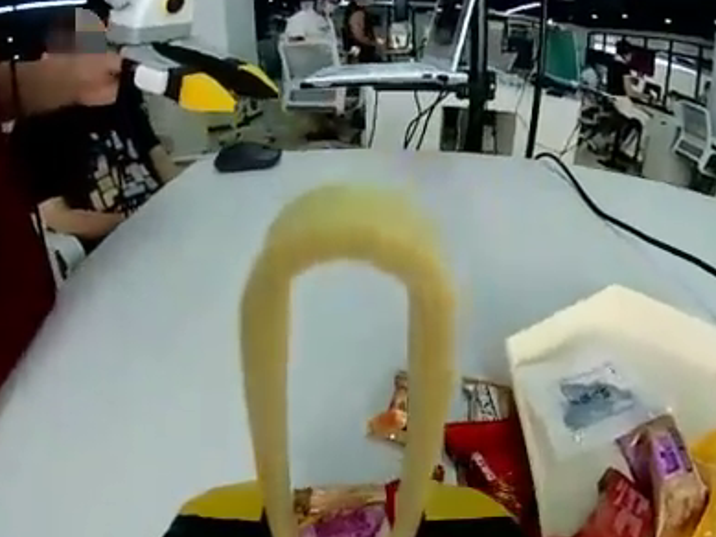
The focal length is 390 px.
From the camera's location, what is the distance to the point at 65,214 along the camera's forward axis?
0.713 metres

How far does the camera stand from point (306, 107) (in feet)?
8.755

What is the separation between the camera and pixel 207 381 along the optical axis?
196 mm

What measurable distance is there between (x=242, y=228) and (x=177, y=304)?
0.120 metres

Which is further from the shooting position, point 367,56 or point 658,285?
point 367,56

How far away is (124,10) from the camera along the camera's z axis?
24.6cm

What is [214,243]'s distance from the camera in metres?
0.333

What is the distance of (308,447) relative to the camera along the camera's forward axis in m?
0.163

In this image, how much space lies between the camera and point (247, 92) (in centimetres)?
31.7

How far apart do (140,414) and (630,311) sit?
299mm

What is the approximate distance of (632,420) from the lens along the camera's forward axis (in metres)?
0.143

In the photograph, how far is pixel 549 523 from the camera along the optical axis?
0.102 meters

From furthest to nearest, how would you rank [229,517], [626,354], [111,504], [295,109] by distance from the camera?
[295,109]
[626,354]
[111,504]
[229,517]

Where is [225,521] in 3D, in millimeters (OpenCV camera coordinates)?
(-30, 57, 71)

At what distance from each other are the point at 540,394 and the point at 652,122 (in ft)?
13.725

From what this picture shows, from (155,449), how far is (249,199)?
0.314m

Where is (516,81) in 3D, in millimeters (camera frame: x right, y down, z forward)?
(870, -1047, 1838)

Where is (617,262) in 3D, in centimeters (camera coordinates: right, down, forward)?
(24.3, -1.2, 30.6)

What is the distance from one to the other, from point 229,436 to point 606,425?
18.3 centimetres

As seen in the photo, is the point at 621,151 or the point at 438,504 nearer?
the point at 438,504

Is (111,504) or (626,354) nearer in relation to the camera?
(111,504)

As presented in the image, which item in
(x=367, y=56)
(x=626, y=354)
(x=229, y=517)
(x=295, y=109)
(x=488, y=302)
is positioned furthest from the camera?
(x=367, y=56)

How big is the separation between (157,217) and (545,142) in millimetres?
1726
